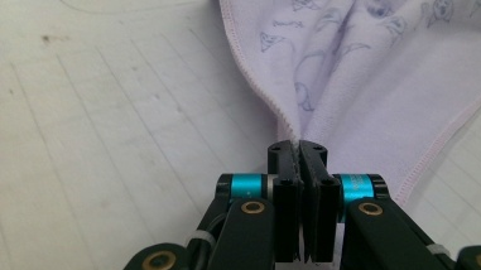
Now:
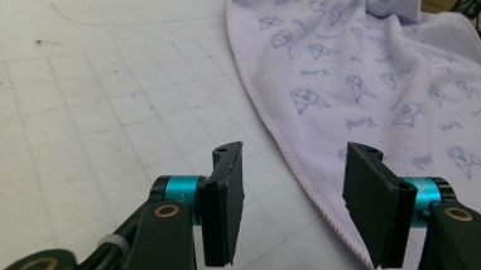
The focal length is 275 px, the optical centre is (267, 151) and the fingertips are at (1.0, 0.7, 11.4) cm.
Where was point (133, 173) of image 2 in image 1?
[171, 190]
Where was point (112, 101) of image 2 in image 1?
[136, 104]
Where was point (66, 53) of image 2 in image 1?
[77, 50]
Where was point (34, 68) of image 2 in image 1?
[46, 71]
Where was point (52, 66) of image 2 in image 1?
[64, 66]
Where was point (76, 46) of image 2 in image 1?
[87, 40]
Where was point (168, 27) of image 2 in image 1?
[183, 10]
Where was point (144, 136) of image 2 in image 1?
[177, 144]
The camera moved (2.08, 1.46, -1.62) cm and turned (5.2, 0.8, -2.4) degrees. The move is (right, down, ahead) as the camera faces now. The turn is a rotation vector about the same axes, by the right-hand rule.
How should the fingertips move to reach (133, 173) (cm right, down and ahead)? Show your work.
Same point in image 1: (171, 190)
Lens distortion: small
Without the rotation = (171, 190) rotated by (-5.2, -0.8, 2.4) degrees = (163, 212)
Disparity in y = 212 - 173 = 39 px
Pixels from centre = 212 - 151 = 61 px
Depth = (focal length * move down - pixels from centre * move ahead) / disparity = (275 * 1.46 - 61 * (-1.62)) / 39 = (401.5 - (-98.82)) / 39 = 500.32 / 39 = 12.8 cm
Right of the camera = (x - centre x) * depth / focal length = (133 - 267) * 12.8 / 275 = -6.2 cm
Down from the camera = (y - centre y) * depth / focal length = (173 - 151) * 12.8 / 275 = 1.0 cm
Offset = (right, down, depth) - fingertips = (-6.2, 1.0, 12.8) - (1.0, 0.7, 11.4) = (-7.2, 0.3, 1.4) cm
Is that point where the fingertips would close? no
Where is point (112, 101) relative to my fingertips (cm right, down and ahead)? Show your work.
Same point in image 1: (136, 104)
Lens distortion: small
Without the rotation = (136, 104) rotated by (-5.2, -0.8, 2.4) degrees = (134, 124)
Disparity in y = 124 - 101 = 23 px
Pixels from centre = 124 - 151 = -27 px
Depth = (focal length * move down - pixels from centre * move ahead) / disparity = (275 * 1.46 - (-27) * (-1.62)) / 23 = (401.5 - 43.74) / 23 = 357.76 / 23 = 15.6 cm
Right of the camera = (x - centre x) * depth / focal length = (112 - 267) * 15.6 / 275 = -8.8 cm
Down from the camera = (y - centre y) * depth / focal length = (101 - 151) * 15.6 / 275 = -2.8 cm
Offset = (right, down, depth) - fingertips = (-8.8, -2.8, 15.6) - (1.0, 0.7, 11.4) = (-9.8, -3.5, 4.2) cm
Is that point where the fingertips would close? no
